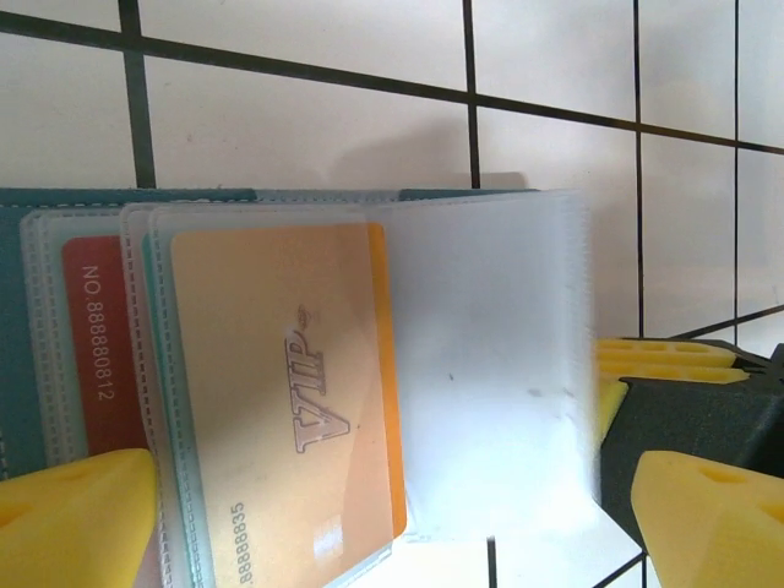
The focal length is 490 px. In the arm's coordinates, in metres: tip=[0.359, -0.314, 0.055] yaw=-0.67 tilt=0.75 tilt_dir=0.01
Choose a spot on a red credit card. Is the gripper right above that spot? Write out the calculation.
Red credit card: at (104, 355)
Where the gripper would land: (335, 440)
Offset right in the image ≈ -0.046 m
Offset up in the image ≈ 0.023 m
Image right, in the arm's axes = (cos(yaw), sin(yaw)) = (cos(-0.67), sin(-0.67)) = (0.784, -0.621)
Image up, in the arm's axes = (-sin(yaw), cos(yaw)) = (0.621, 0.784)
Move = offset right · image right + offset up · image up = -0.046 · (0.784, -0.621) + 0.023 · (0.621, 0.784) = (-0.022, 0.047) m
Goal = tip + move = (0.359, -0.314) + (-0.022, 0.047) = (0.337, -0.267) m
Length of the move = √((-0.022)² + 0.047²) = 0.052 m
Lined up (within 0.02 m)? 0.052 ≥ 0.02, so no
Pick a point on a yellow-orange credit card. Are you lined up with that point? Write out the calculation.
Yellow-orange credit card: at (283, 392)
Where the gripper would land: (335, 440)
Offset right in the image ≈ -0.013 m
Offset up in the image ≈ 0.014 m
Image right, in the arm's axes = (cos(yaw), sin(yaw)) = (cos(-0.67), sin(-0.67)) = (0.784, -0.621)
Image up, in the arm's axes = (-sin(yaw), cos(yaw)) = (0.621, 0.784)
Move = offset right · image right + offset up · image up = -0.013 · (0.784, -0.621) + 0.014 · (0.621, 0.784) = (-0.001, 0.019) m
Goal = tip + move = (0.359, -0.314) + (-0.001, 0.019) = (0.358, -0.295) m
Length of the move = √((-0.001)² + 0.019²) = 0.019 m
Lined up (within 0.02 m)? 0.019 < 0.02, so yes
